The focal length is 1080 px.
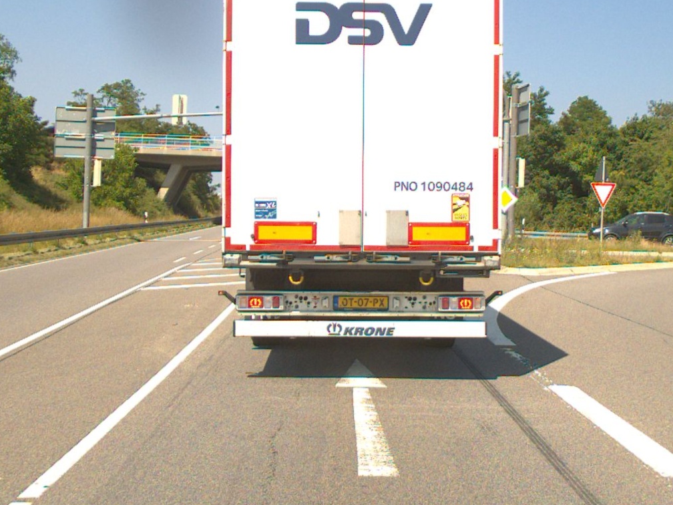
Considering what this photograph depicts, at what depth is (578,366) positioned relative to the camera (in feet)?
36.2

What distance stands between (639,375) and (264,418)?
4245 mm

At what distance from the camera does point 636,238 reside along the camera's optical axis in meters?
41.8

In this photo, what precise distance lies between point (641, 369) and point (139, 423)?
17.5ft

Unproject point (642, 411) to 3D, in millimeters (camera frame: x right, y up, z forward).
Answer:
(2442, -1207, 8584)

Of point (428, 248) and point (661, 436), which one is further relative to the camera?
point (428, 248)

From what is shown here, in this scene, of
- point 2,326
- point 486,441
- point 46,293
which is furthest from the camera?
point 46,293

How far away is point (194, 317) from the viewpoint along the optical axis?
15715 mm

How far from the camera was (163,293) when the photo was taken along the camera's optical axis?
19781 millimetres

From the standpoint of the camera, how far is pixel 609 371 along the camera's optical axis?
1074 centimetres

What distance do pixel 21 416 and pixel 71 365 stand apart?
2.65 metres

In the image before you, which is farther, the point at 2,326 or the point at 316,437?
the point at 2,326

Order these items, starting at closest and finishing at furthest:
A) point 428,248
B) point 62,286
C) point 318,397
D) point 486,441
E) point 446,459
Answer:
point 446,459 < point 486,441 < point 318,397 < point 428,248 < point 62,286

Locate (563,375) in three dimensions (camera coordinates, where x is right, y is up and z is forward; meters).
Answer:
(2.18, -1.13, 10.37)

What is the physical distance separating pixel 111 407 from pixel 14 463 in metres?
1.94

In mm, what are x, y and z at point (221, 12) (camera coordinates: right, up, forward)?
(-1037, 2060, 9686)

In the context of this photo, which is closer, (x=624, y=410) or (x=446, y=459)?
(x=446, y=459)

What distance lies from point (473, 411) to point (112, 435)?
2.86 m

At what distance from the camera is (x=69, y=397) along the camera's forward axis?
901 centimetres

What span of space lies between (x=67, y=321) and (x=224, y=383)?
19.1ft

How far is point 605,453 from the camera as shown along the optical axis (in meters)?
6.94

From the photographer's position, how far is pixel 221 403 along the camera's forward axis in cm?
878

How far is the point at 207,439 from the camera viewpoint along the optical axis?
24.3ft
